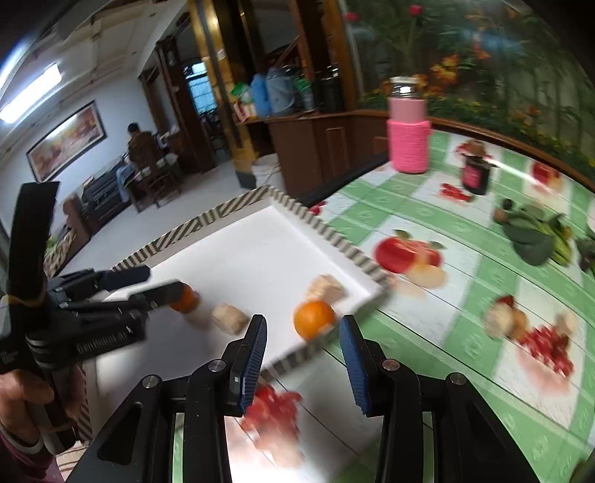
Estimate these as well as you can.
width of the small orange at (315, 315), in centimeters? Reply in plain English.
Side to side, the width of the small orange at (315, 315) is about 3.2cm.
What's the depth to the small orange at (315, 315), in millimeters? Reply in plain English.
In camera coordinates, the small orange at (315, 315) has a depth of 165mm.
